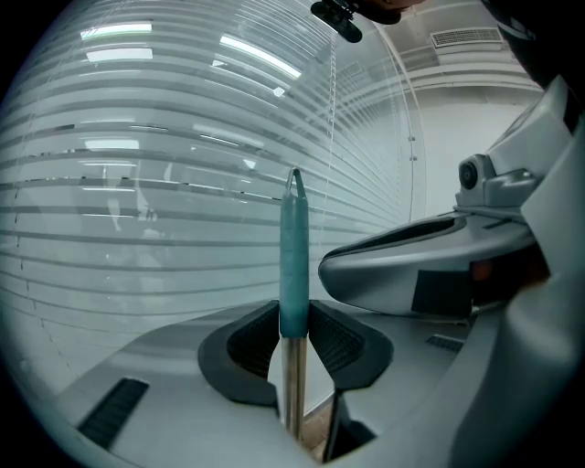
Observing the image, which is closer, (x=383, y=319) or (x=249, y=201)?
(x=383, y=319)

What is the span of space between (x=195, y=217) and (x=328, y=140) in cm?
21.4

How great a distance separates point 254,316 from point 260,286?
3.20 inches

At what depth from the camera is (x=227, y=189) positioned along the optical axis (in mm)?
122

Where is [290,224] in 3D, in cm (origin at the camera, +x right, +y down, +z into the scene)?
(-0.2, -0.6, 10.0)

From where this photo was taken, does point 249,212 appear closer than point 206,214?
No

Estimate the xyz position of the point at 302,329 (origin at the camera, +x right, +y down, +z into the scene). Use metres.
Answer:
(0.007, 0.076, 0.096)

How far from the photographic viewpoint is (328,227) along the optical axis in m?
0.226

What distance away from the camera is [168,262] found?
0.320 feet

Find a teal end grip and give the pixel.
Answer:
[292,260]

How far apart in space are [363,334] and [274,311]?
64 mm

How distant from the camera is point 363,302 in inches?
2.46

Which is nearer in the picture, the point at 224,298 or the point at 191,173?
the point at 191,173

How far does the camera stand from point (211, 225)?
0.118 m

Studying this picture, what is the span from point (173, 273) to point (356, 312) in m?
0.153

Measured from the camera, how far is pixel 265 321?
86 mm

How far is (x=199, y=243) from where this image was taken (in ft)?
0.372

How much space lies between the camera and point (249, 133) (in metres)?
0.123
